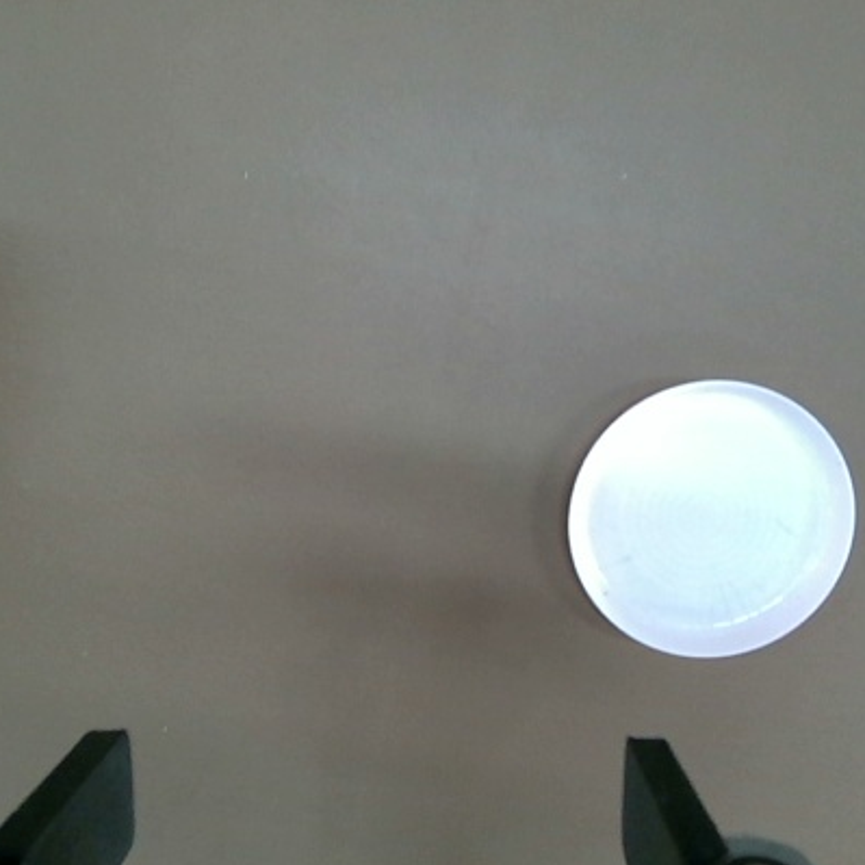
### Relative to the gripper, how far over to the left or right is the white plate at x=712, y=497? In mm, please.
right 195

### The white plate at x=712, y=497: still ahead of the fingertips after they advance 600 mm in the direction they face?
Nope

